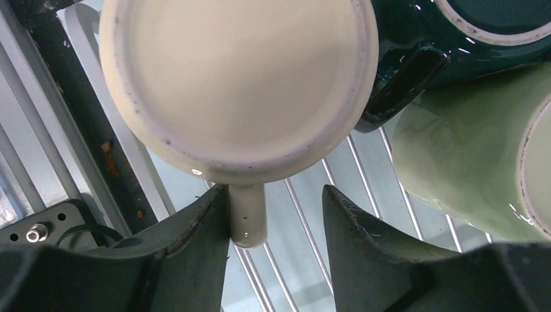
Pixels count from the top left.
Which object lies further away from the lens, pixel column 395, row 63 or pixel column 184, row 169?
pixel column 395, row 63
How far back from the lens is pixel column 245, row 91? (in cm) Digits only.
10
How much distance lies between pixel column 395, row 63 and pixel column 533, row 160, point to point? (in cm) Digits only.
7
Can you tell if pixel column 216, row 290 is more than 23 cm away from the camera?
no
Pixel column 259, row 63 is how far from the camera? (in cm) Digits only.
10
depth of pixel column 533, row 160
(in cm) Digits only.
11
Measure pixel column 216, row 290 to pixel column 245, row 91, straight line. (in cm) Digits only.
7
